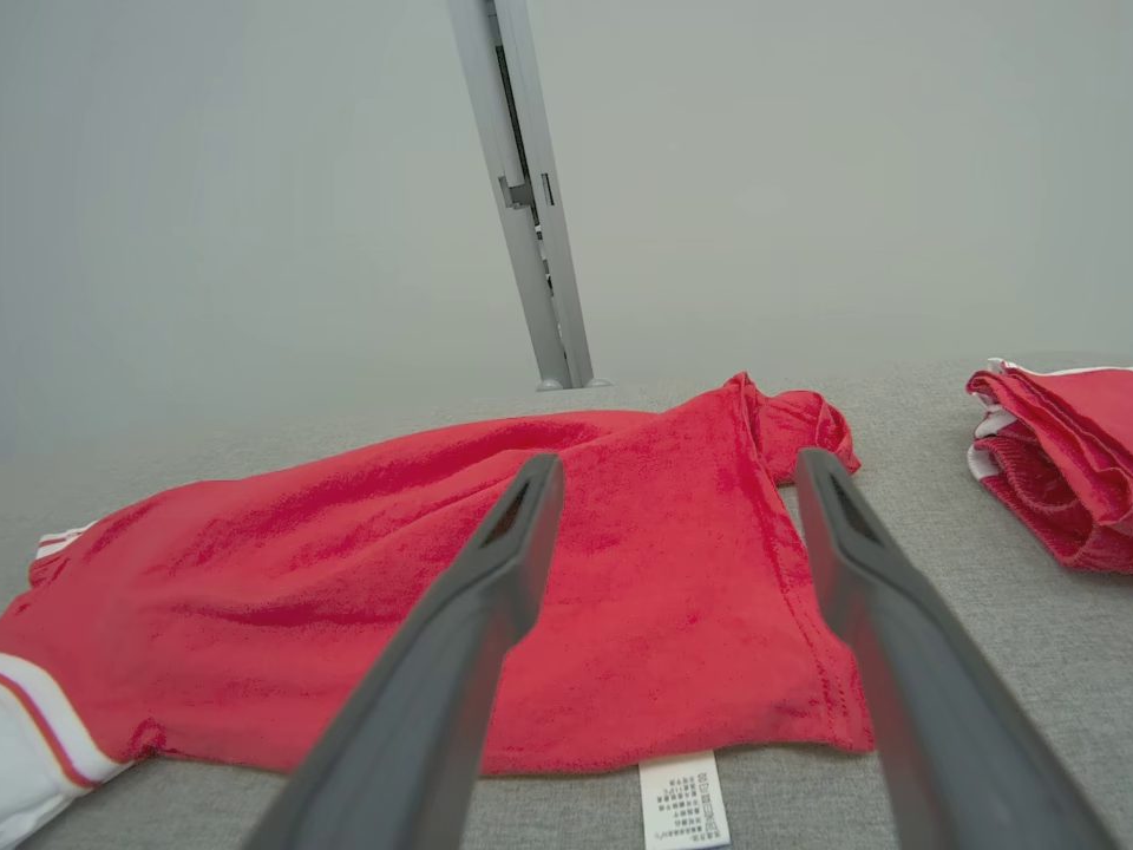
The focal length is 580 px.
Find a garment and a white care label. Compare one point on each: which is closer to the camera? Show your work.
Garment: at (1121, 456), depth ≈ 22.5 cm
White care label: at (681, 783), depth ≈ 18.8 cm
Compare the depths: 18.8 < 22.5
Closer: white care label
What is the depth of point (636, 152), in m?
0.653
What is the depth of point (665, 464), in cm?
29.6
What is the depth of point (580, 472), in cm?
28.2
